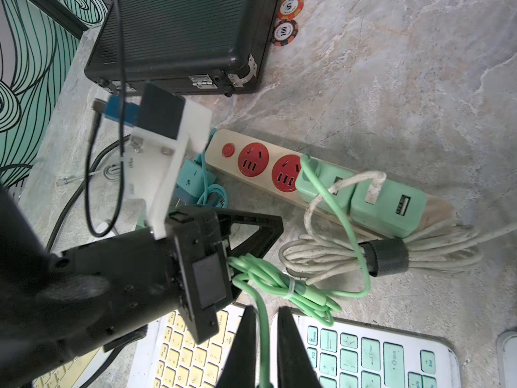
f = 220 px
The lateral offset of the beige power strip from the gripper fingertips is 2.3 inches to the left.
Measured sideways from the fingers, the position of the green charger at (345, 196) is 2.2 inches to the right.
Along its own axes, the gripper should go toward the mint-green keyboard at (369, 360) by 3.4 inches to the right and 4.3 inches down.
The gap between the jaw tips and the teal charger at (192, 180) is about 8.0 inches.
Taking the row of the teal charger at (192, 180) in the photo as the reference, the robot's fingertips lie below it.
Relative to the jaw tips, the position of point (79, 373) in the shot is lower.
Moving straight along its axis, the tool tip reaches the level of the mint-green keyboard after 1.8 inches.
